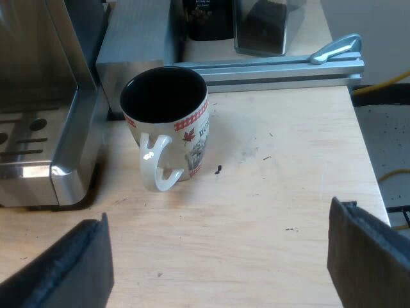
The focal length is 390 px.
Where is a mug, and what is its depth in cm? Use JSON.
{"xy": [170, 122], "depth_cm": 34.2}
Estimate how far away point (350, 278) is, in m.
0.098
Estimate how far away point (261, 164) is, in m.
0.440
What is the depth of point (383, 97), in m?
1.585
